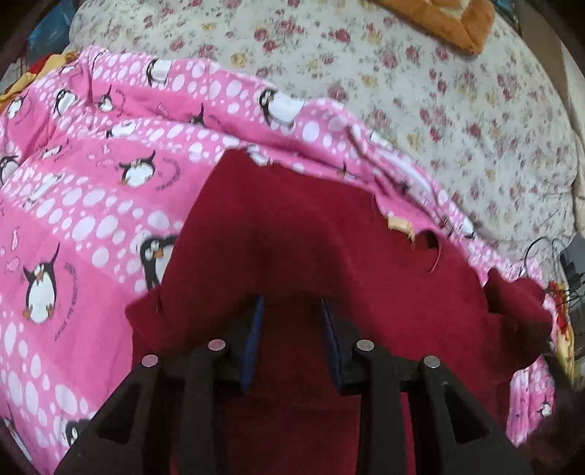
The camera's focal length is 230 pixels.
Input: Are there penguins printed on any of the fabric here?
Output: Yes, there are penguins printed on one of the fabrics.
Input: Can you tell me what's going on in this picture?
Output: Dark gripper fingers reach over a dark red garment lying on pink fabric with penguins and white dots, with a pale flower-patterned fabric behind it.
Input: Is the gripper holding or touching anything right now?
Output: The dark fingers are over the dark red garment and may be touching it, but a firm grip isn't clear from this view.
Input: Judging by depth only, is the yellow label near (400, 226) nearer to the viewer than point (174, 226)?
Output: no
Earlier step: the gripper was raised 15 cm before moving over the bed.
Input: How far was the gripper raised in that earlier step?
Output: It was raised 15 cm.
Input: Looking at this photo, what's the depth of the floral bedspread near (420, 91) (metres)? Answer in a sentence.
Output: The camera is 0.231 meters from the floral bedspread near (420, 91).
